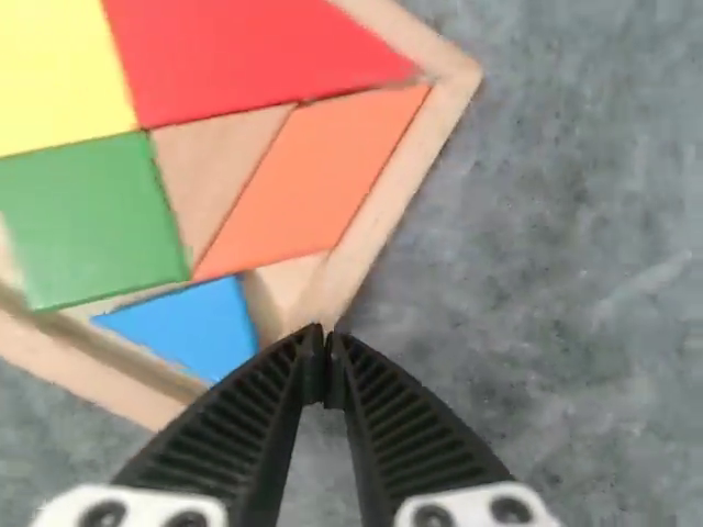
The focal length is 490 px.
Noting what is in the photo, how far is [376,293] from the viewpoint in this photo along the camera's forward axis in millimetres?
135

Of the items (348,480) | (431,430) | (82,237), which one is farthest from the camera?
(348,480)

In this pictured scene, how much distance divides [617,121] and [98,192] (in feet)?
0.45

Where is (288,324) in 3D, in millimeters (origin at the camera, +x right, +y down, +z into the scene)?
(-19, 16, 128)

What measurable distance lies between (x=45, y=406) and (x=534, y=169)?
142 millimetres

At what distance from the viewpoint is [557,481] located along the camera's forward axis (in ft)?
0.49

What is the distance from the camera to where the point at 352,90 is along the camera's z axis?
11.9cm

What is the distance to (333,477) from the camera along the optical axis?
13.7cm

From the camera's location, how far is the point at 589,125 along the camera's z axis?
5.56 inches

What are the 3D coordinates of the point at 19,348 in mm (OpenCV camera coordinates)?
(-79, 19, 114)

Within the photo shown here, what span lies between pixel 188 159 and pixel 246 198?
0.051 ft

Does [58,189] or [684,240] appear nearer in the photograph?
[58,189]

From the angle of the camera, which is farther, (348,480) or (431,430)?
(348,480)

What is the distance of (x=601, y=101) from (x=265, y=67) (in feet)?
0.31

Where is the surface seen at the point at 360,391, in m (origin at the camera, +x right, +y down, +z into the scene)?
(0.000, 0.028, 0.108)

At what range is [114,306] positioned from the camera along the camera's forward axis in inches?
4.79

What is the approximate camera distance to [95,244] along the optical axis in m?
0.11

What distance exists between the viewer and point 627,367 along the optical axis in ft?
0.49

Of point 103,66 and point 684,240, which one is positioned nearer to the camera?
point 103,66

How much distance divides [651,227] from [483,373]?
0.217 feet

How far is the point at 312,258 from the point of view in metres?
0.13

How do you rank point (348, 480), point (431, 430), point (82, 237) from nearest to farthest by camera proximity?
1. point (431, 430)
2. point (82, 237)
3. point (348, 480)

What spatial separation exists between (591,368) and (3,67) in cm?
16.9
